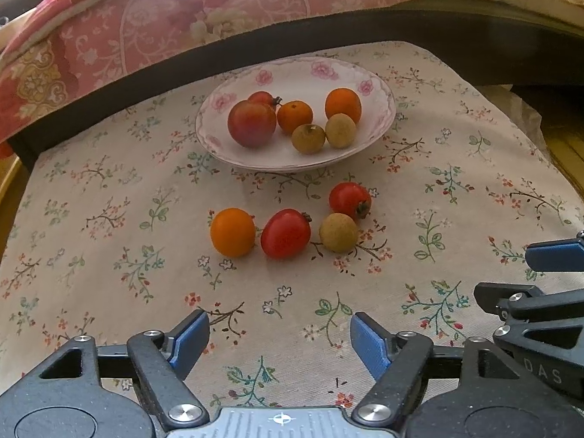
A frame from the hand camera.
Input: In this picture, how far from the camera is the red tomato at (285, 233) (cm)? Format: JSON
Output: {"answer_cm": 21}
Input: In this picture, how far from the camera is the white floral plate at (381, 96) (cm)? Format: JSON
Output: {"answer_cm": 26}
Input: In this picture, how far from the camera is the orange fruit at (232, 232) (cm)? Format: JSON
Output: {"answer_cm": 21}
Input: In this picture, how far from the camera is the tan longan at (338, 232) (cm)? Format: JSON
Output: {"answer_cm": 21}
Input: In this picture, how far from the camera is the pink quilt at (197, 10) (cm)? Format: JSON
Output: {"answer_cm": 31}
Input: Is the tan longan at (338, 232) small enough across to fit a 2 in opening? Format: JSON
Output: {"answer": true}
